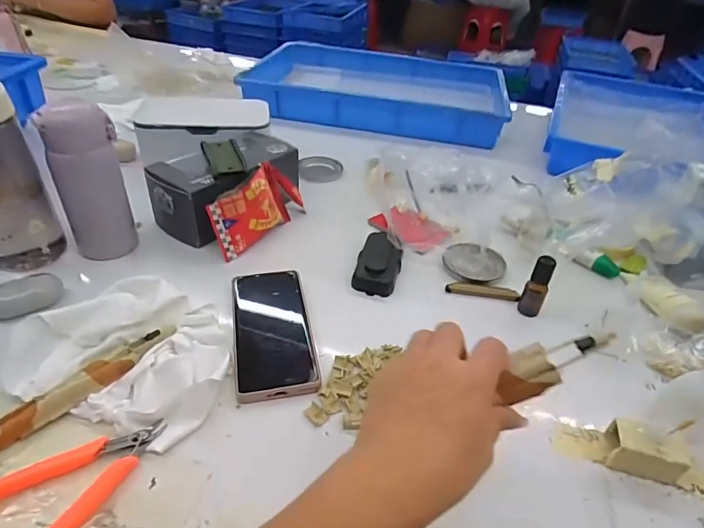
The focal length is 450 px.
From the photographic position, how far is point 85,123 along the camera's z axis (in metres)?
0.465

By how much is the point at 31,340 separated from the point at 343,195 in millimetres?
433

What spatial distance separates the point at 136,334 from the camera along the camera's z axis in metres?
0.429

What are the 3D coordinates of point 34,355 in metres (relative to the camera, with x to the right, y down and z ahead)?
(-0.281, 0.081, 0.407)

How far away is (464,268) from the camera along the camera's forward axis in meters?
0.573

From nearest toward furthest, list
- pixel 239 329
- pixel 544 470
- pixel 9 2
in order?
pixel 544 470 < pixel 239 329 < pixel 9 2

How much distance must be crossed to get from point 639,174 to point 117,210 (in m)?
0.603

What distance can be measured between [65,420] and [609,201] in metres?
0.588

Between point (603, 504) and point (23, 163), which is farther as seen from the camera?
point (23, 163)

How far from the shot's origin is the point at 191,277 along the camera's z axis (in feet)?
1.887

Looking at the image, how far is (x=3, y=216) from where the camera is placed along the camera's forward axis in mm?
485

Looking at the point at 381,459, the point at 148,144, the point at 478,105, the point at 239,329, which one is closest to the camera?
the point at 381,459

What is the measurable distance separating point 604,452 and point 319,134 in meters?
0.733

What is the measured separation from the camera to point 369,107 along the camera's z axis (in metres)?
0.896

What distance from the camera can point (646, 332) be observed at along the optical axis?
47.9 centimetres

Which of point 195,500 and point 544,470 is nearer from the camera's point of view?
point 195,500

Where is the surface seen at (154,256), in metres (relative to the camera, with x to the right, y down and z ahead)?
(-0.248, -0.009, 0.572)

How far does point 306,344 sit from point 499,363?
0.219 meters

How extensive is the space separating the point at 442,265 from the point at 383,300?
104 millimetres

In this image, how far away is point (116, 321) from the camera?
456 millimetres

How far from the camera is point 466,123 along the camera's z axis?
2.834 feet

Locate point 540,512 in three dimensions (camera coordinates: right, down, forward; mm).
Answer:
(144, 191, 345)

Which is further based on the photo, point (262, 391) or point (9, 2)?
point (9, 2)
